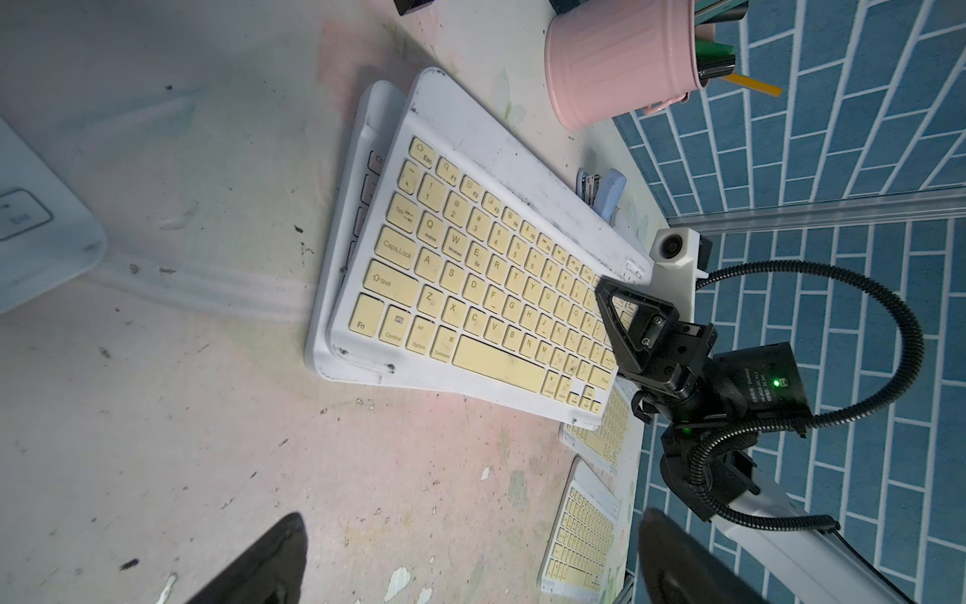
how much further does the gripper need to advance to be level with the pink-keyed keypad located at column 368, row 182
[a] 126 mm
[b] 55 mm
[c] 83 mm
[a] 126 mm
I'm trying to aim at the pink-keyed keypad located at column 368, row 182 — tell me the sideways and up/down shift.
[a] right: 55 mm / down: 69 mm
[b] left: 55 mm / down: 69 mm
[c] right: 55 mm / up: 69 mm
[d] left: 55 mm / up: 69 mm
[d] left: 55 mm / up: 69 mm
